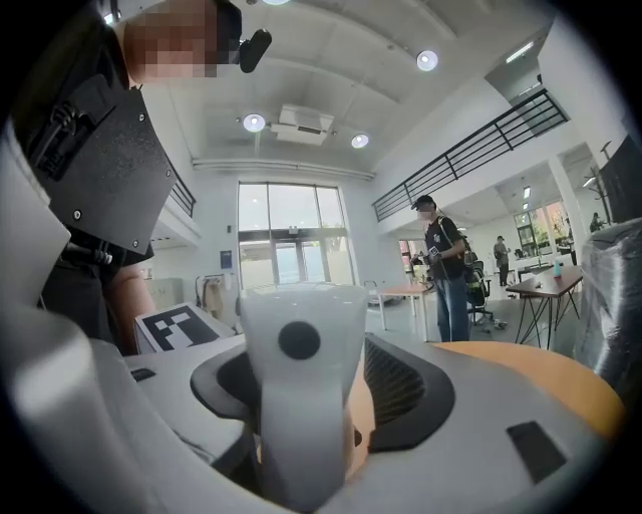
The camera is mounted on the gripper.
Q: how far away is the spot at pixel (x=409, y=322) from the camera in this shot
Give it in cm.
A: Approx. 331 centimeters
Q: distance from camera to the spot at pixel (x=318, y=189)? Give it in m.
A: Approx. 6.42 meters
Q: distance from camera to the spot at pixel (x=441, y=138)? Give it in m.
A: Approx. 3.32 meters
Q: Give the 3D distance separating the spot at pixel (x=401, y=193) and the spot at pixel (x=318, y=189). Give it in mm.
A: Approx. 3518 millimeters
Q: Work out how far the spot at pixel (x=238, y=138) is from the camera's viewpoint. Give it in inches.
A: Approx. 175 inches
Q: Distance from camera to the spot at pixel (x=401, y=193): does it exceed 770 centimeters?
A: No
